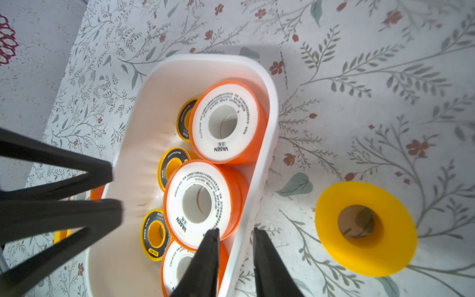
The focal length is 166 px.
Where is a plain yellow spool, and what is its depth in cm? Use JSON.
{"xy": [334, 218], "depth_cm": 12.4}
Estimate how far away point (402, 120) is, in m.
0.137
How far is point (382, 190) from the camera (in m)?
0.115
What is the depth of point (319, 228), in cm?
12.7
